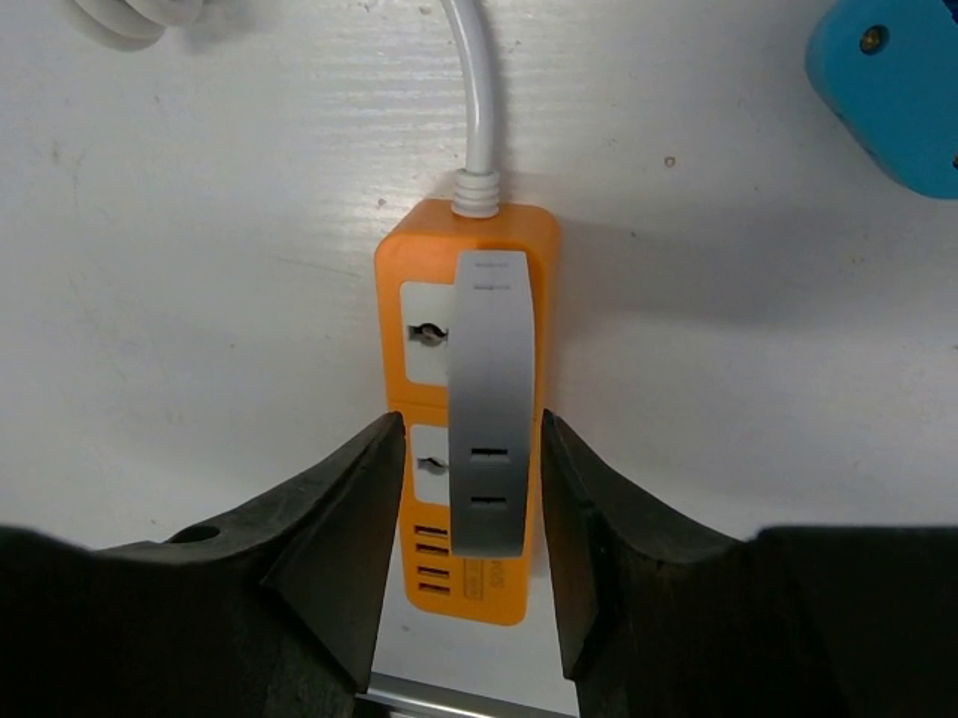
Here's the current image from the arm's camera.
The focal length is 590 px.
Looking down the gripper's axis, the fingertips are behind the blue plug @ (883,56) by 5.3 centimetres.
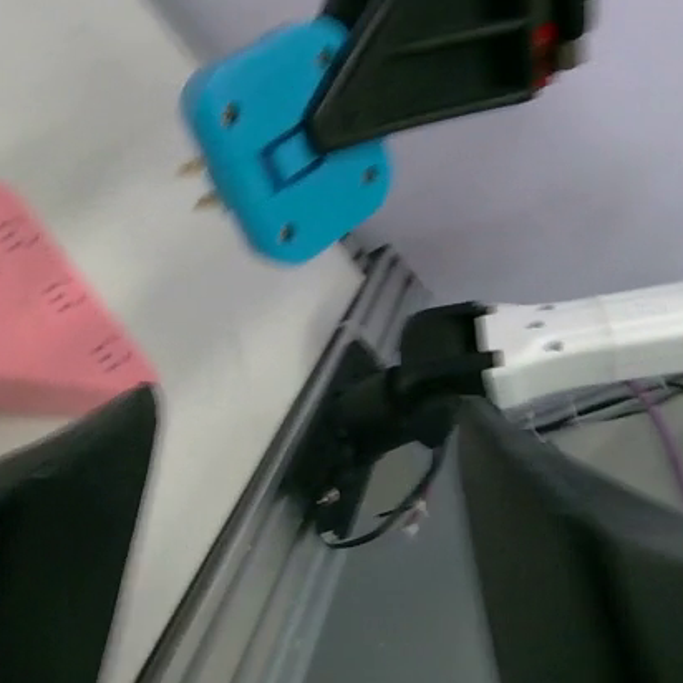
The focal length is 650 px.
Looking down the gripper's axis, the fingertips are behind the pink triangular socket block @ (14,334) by 12.0 centimetres.
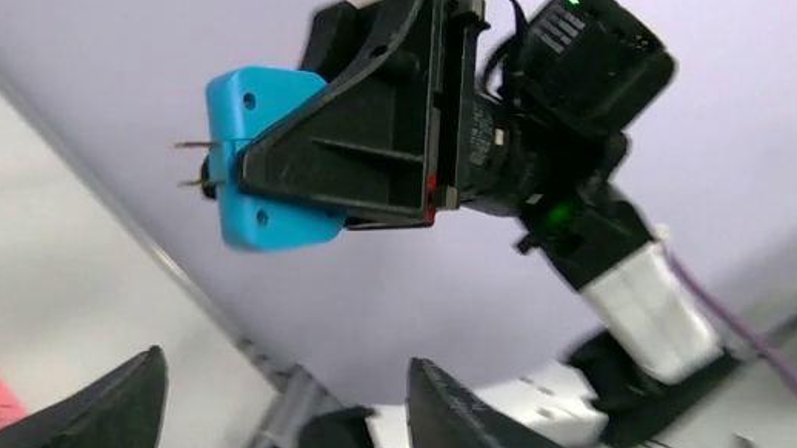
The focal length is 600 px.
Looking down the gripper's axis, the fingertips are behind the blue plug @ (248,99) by 9.9 centimetres.
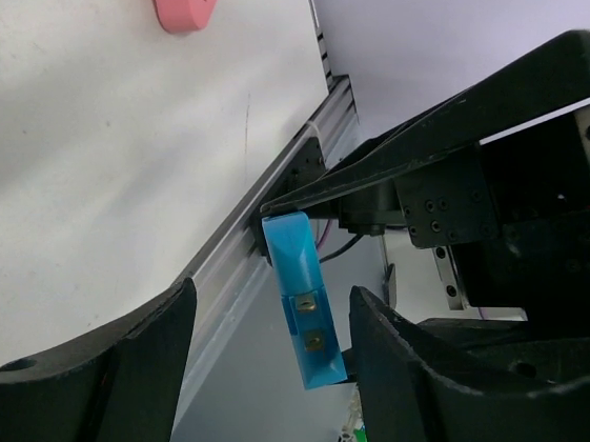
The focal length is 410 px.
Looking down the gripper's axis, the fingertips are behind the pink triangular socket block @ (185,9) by 25.1 centimetres.
